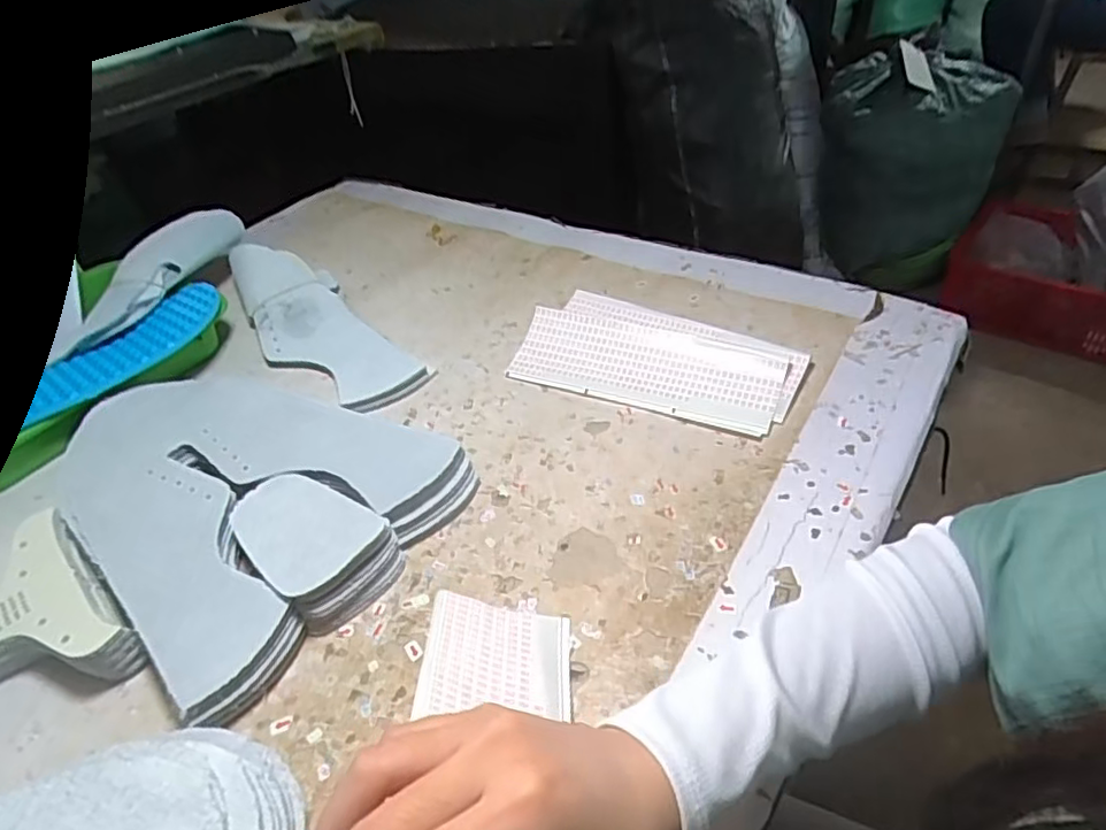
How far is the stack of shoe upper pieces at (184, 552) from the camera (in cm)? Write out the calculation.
Opposite edges: (175, 710), (461, 445)
True size ≈ 26.4 cm
Size in pixels = √((461 - 175)² + (710 - 445)²) = 390 px
Focal length ≈ 690 px
Depth = focal length · true size / size in pixels = 690 · 26.4 / 390 = 46.7 cm
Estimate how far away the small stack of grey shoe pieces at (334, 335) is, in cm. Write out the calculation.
Opposite edges: (232, 246), (396, 400)
True size ≈ 20.0 cm
Size in pixels = √((396 - 232)² + (400 - 246)²) = 225 px
Depth = focal length · true size / size in pixels = 690 · 20.0 / 225 = 61.3 cm
